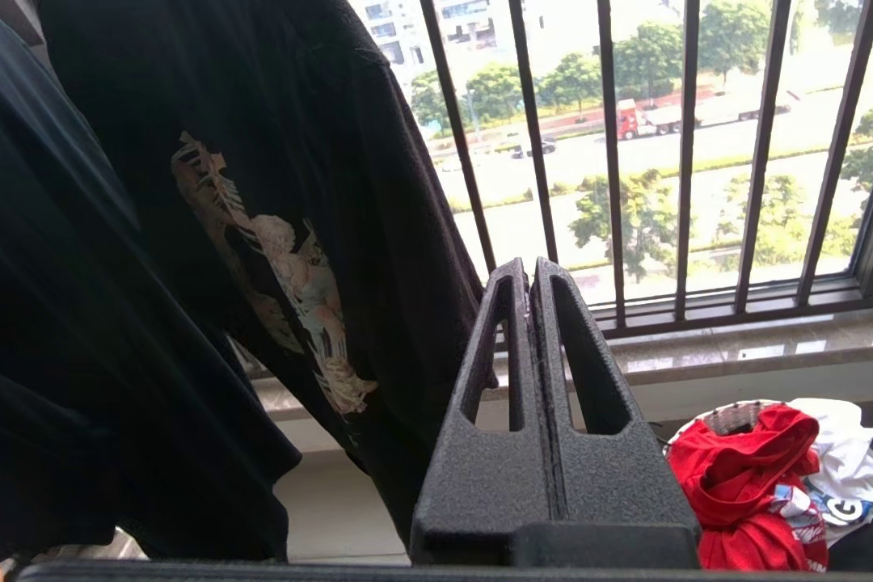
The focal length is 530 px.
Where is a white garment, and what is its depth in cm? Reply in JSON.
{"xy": [849, 491], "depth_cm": 81.3}
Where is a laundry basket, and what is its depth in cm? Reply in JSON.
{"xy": [734, 415], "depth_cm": 96.3}
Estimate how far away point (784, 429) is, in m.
0.846
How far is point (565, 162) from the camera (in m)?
0.957
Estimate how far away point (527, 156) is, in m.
0.948
